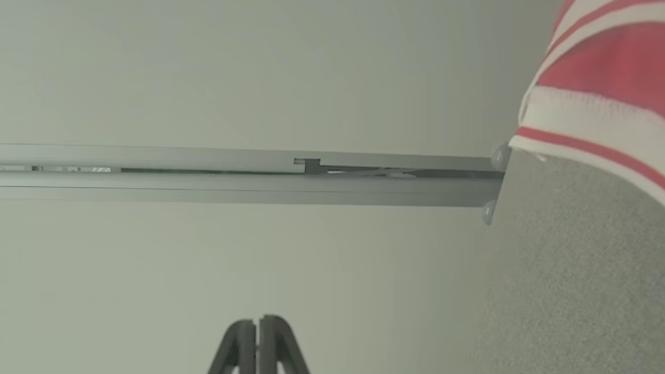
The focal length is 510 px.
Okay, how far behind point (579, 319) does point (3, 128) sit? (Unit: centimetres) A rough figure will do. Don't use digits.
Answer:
Thirty-seven centimetres
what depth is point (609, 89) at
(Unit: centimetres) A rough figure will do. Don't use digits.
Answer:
Seventeen centimetres
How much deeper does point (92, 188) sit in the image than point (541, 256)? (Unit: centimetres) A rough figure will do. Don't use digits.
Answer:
Thirty-six centimetres
